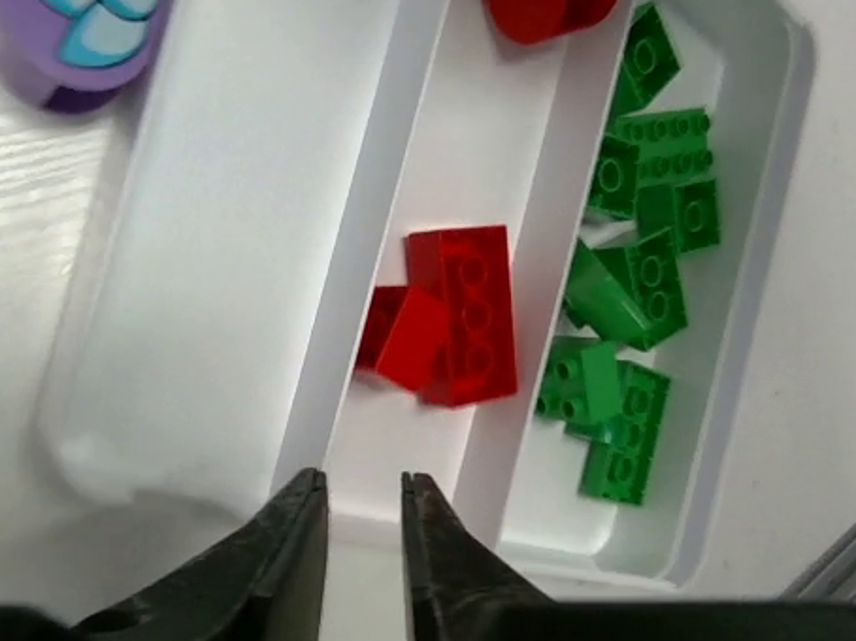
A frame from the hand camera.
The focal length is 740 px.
(1) Cutting a taut straight cable from the camera to each object, which object, the small purple lego located at x=76, y=12 or the red lego located at x=462, y=264, gets the shorter cable?
Solution: the small purple lego
(2) From the camera's view, is the claim 'the red lego located at x=462, y=264 is not right of the small purple lego located at x=76, y=12' mistaken?
Solution: yes
(3) Using a depth slice that isolates whichever of the red lego located at x=462, y=264 and the small purple lego located at x=76, y=12 is nearer, would the slice contain the small purple lego located at x=76, y=12?
Solution: yes
(4) With the camera held level facing south, which way from centre lies the small purple lego located at x=76, y=12, east or west?
Solution: east
